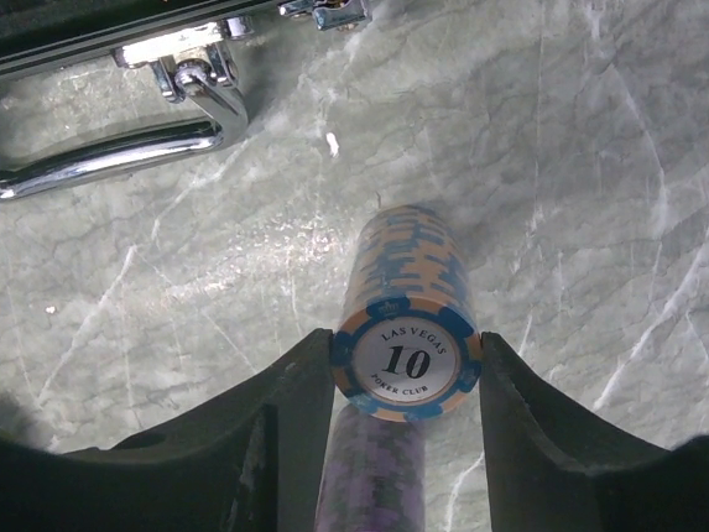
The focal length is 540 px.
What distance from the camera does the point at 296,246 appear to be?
20.1 cm

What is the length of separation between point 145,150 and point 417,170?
0.088 m

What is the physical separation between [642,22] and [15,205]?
8.64 inches

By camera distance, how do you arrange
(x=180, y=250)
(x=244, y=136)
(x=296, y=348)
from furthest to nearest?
(x=180, y=250)
(x=244, y=136)
(x=296, y=348)

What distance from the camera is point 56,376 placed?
23.7cm

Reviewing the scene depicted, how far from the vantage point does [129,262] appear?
0.211 metres

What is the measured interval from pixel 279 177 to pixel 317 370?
8.8cm

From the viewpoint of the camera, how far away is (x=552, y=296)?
20.0 centimetres

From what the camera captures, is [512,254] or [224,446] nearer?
[224,446]

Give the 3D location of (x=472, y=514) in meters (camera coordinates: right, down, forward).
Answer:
(0.057, 0.121, 0.255)

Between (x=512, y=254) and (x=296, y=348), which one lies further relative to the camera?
(x=512, y=254)

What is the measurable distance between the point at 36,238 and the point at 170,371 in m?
0.070

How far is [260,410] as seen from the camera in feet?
0.295

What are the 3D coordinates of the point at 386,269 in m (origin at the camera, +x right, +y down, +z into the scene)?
(0.009, 0.001, 0.146)

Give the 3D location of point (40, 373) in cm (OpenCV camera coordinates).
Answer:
(-12.8, 4.4, 23.7)

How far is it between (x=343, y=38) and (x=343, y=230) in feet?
0.210

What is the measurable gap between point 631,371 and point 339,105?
0.519 feet

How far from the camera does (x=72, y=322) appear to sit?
225 mm

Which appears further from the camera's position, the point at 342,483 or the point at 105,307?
the point at 105,307

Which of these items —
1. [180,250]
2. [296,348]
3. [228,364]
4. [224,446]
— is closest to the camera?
[224,446]

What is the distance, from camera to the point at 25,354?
0.234 meters

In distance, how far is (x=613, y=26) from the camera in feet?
0.516

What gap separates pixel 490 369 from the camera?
0.111 meters
